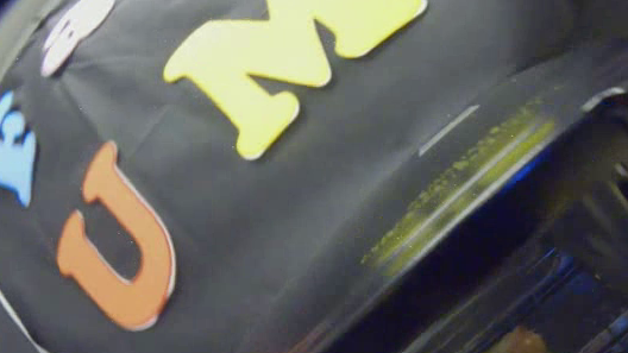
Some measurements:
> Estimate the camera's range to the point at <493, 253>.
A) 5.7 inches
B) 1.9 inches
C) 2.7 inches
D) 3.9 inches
C
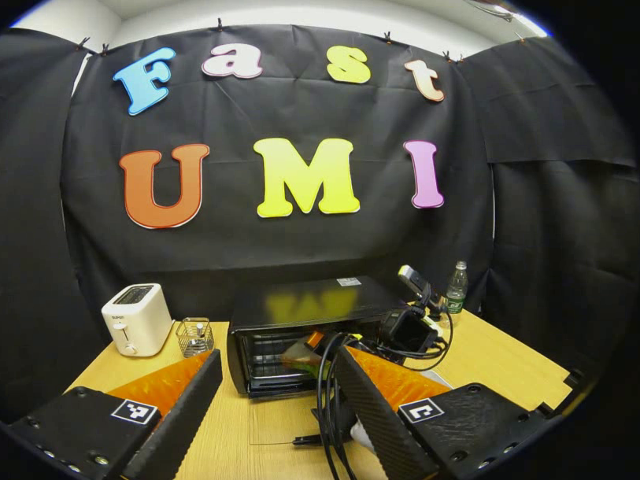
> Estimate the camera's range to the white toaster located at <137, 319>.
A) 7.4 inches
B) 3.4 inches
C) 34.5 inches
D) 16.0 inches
D
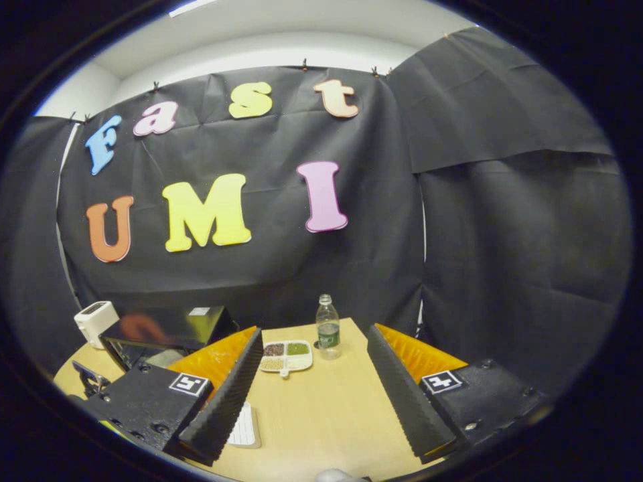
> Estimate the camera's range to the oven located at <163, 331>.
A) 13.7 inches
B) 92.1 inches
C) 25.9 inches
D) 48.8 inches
A
